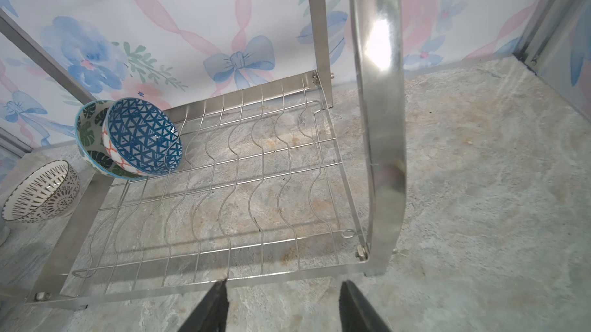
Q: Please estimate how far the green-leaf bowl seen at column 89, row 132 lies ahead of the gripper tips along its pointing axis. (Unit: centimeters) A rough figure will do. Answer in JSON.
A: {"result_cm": 23}
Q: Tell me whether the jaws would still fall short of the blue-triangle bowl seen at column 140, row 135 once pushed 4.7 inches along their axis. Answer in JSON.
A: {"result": true}
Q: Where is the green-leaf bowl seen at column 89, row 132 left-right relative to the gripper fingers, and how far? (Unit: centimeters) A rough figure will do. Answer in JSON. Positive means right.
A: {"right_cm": -26}
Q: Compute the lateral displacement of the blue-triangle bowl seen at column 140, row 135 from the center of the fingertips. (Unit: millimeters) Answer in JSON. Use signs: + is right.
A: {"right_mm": -233}
